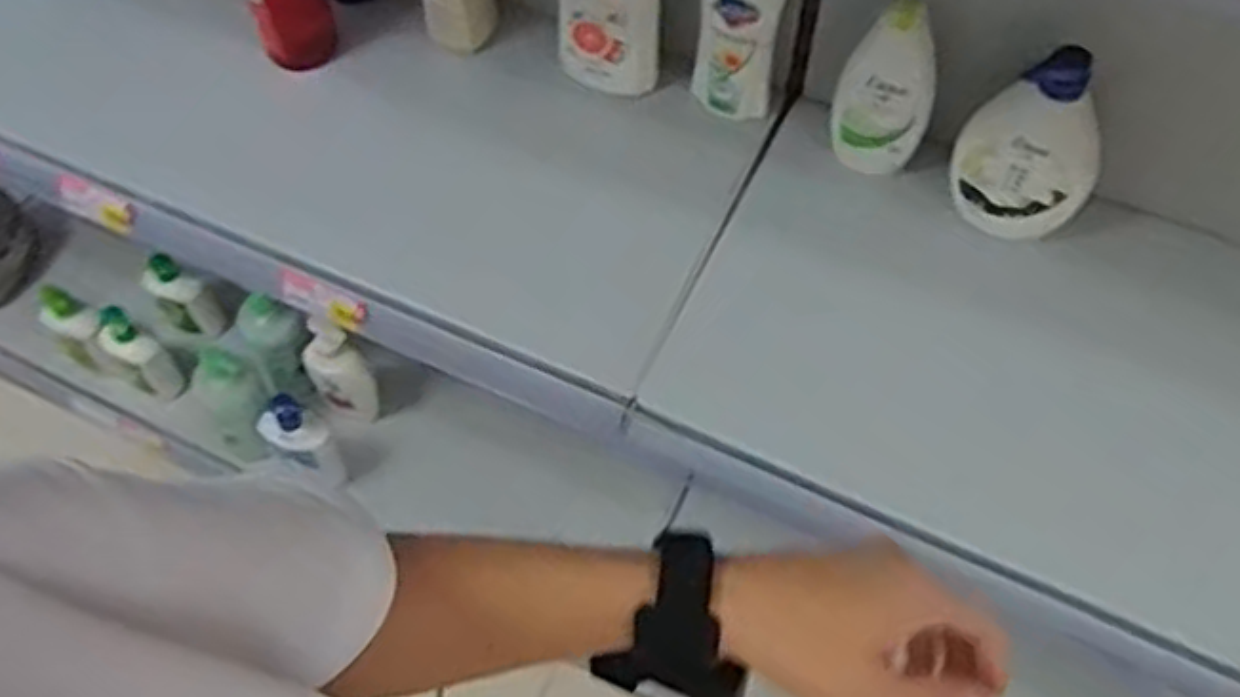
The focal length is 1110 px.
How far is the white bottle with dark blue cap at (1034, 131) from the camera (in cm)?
92.5
